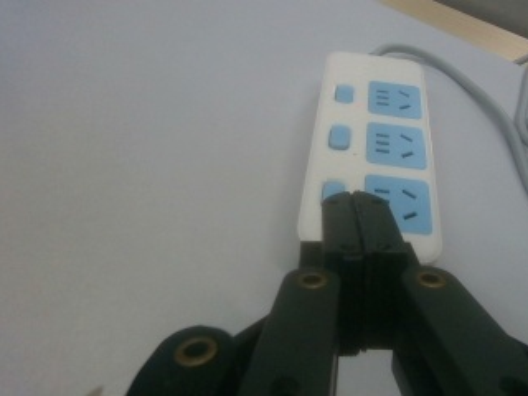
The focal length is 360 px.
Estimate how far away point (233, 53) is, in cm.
30.3
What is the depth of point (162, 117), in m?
0.252
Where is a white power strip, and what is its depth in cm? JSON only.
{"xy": [372, 159], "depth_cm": 20.3}
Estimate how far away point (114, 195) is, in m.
0.211
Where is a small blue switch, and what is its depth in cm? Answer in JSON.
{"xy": [340, 132], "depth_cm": 21.3}
